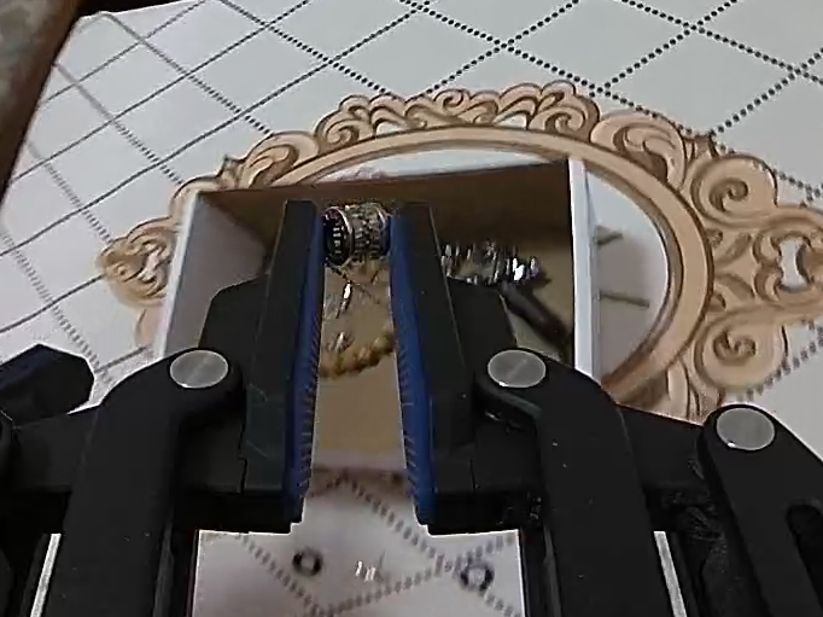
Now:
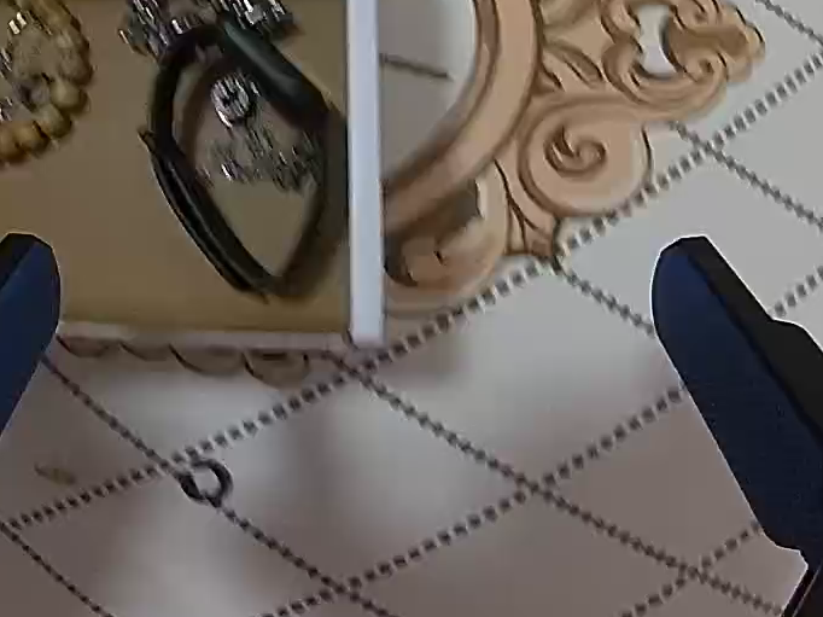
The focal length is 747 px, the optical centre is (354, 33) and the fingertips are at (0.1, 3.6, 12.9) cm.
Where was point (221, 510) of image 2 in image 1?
[484, 596]
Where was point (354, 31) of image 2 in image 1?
[576, 288]
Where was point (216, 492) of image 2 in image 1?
[483, 584]
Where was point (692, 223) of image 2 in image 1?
[816, 389]
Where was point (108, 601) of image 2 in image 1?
out of view
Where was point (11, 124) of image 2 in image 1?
[354, 347]
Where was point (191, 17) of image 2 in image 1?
[477, 276]
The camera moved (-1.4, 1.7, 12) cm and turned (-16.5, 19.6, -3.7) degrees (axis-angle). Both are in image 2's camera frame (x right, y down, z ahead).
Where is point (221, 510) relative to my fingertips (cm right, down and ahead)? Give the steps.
Match in image 1: (484, 596)
Lens distortion: too large to triangulate
Estimated depth ≈ 18.2 cm
Right of the camera ≈ -3.8 cm
Down from the camera ≈ 13.8 cm
Offset = (right, down, depth) - fingertips = (-3.8, 13.8, 18.2) - (0.1, 3.6, 12.9) = (-3.9, 10.2, 5.3) cm
Would the fingertips close on that exact spot? no
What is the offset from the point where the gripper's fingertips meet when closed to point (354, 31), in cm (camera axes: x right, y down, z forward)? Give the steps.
Match in image 1: (576, 288)
Lens distortion: too large to triangulate
Estimated depth ≈ 15.6 cm
Right of the camera = (x - centre x) * depth / focal length = (354 - 354) * 15.6 / 747 = 0.0 cm
Down from the camera = (y - centre y) * depth / focal length = (31 - 33) * 15.6 / 747 = 0.0 cm
Offset = (right, down, depth) - fingertips = (0.0, 0.0, 15.6) - (0.1, 3.6, 12.9) = (-0.1, -3.6, 2.7) cm
Would the fingertips close on that exact spot? no
